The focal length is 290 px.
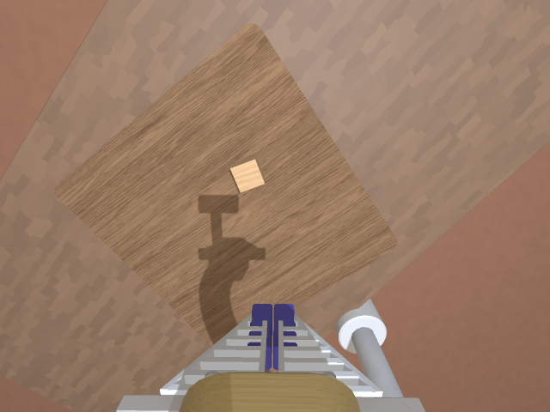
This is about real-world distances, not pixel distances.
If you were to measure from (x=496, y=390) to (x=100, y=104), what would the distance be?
105.40 inches

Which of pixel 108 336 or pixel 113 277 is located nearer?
pixel 113 277

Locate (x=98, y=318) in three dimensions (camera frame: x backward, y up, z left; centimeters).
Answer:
(-53.1, -21.0, 32.8)

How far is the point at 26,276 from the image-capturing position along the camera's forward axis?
1.640 ft

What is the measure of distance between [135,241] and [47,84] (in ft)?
4.081

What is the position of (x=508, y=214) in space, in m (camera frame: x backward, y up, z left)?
(-1.506, -0.043, -1.227)

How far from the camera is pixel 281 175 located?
17.67 inches

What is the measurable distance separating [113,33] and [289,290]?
1.554ft

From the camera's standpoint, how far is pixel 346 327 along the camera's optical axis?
522mm

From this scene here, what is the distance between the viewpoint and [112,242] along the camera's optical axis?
1.573 ft

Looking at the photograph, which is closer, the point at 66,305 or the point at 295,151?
the point at 295,151

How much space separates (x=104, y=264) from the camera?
49.6 centimetres

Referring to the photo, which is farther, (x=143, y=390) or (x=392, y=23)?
(x=143, y=390)

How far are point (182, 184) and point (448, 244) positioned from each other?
5.144 ft

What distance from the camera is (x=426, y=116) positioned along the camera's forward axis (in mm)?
427

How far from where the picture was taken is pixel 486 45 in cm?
39.8

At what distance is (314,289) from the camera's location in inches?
20.39

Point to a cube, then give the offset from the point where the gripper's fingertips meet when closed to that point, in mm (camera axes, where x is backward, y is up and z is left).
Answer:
(247, 173), offset (-264, 100, 38)
